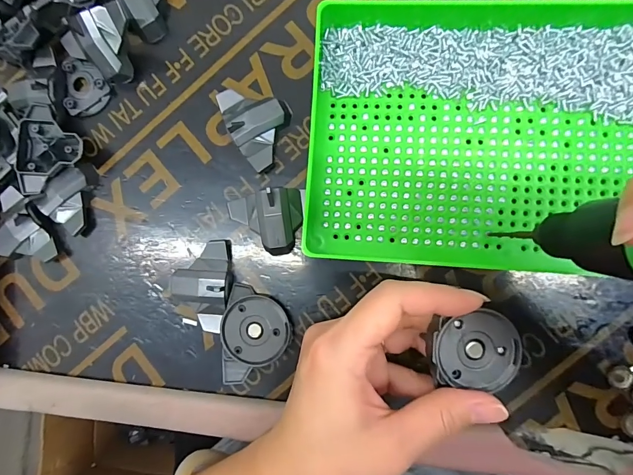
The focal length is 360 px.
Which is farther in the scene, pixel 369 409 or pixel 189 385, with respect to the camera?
pixel 189 385

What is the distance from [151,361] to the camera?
0.24 m

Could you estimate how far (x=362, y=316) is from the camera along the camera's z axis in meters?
0.18

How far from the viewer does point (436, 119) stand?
0.23 m

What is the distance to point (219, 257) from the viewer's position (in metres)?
0.24

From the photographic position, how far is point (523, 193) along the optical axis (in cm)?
23.2

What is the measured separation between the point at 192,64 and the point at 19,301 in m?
0.21

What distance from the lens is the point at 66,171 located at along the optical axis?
232mm

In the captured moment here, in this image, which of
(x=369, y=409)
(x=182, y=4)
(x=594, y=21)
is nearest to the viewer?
(x=369, y=409)

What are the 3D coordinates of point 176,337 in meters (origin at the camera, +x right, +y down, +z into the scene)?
(-0.097, 0.069, 0.241)

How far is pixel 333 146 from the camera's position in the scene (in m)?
0.23

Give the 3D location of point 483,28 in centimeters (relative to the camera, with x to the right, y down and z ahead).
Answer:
(9.9, -12.6, 22.9)

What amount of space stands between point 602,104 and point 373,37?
13.9 cm

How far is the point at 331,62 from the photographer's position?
0.756ft

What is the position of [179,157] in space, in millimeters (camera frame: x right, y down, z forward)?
(-97, -56, 246)

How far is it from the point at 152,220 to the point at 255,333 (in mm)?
109

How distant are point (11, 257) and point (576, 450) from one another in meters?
0.39

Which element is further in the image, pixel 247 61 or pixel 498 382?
pixel 247 61

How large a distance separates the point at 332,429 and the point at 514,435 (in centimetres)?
13.9

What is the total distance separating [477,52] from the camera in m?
0.23

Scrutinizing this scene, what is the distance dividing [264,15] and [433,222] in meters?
0.18

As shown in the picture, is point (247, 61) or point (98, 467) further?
point (98, 467)

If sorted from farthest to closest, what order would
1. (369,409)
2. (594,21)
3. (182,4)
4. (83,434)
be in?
(83,434), (182,4), (594,21), (369,409)
